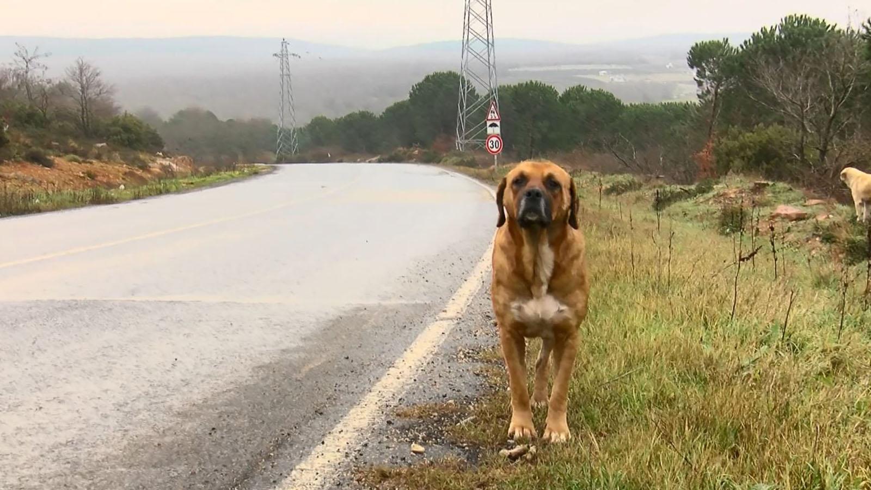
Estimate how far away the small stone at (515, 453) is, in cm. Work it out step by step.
Edges: (499, 454), (536, 449)
Physical span ≈ 16.5 cm
Apparent span = √((536 - 499)² + (454 - 449)²) = 37 px
Focal length ≈ 790 px
Distance = focal length × physical span / apparent span = 790 × 16.5 / 37 = 352.3 cm
